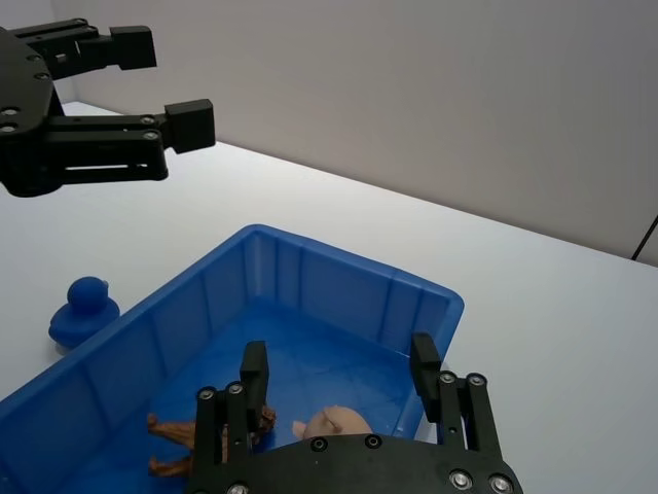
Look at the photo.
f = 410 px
(1) Camera distance of the blue doll @ (77, 310)?
Solution: 308 millimeters
(2) The box @ (350, 262) or the brown doll @ (176, 437), farther from camera?
Solution: The box
(3) Depth reading at pixel (73, 271)?
Solution: 387 millimeters
(4) I want to know how far pixel (257, 76) is from the camera.
Solution: 588 millimeters
(5) What's the camera depth reading for pixel (376, 357)?
Solution: 319 millimeters
(6) Pixel (83, 220) — depth?
Solution: 455 millimeters
(7) camera to pixel (428, 349) distance pls
Solution: 165 millimeters
(8) From the camera, how far is pixel (308, 322)?
Solution: 346 millimeters
